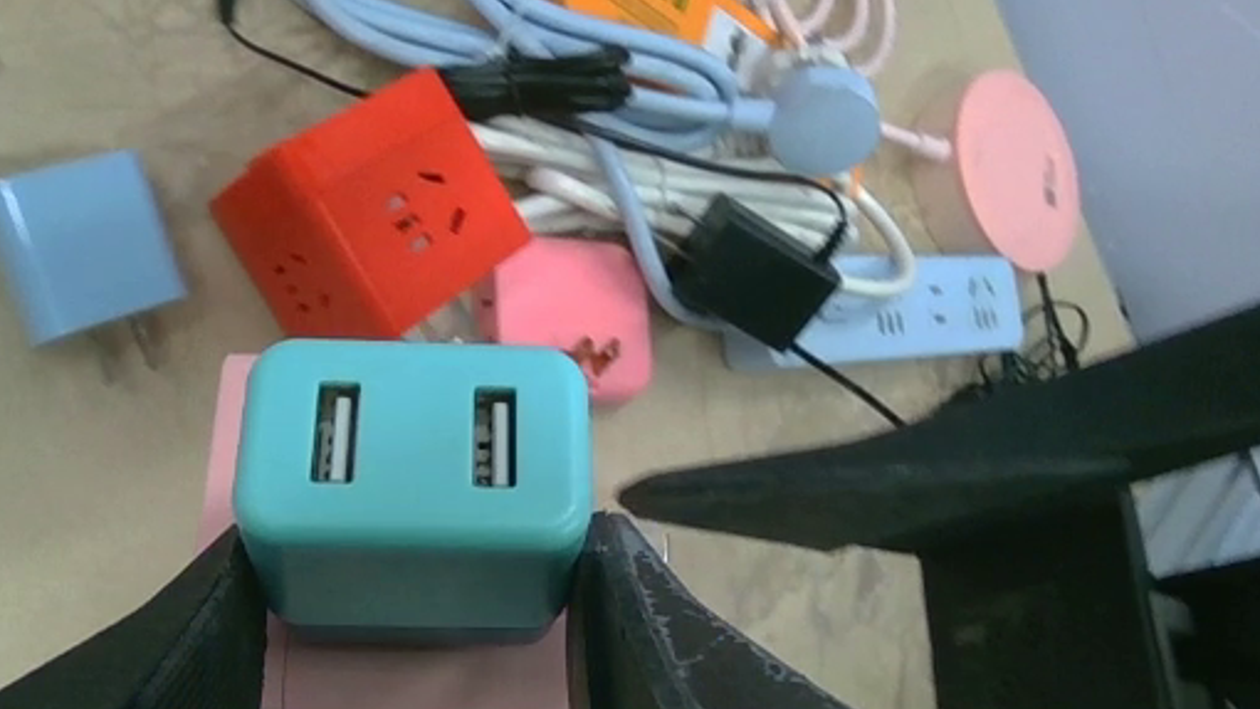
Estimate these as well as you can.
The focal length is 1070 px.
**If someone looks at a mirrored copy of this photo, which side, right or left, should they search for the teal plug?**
right

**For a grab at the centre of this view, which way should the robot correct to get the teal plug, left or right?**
left

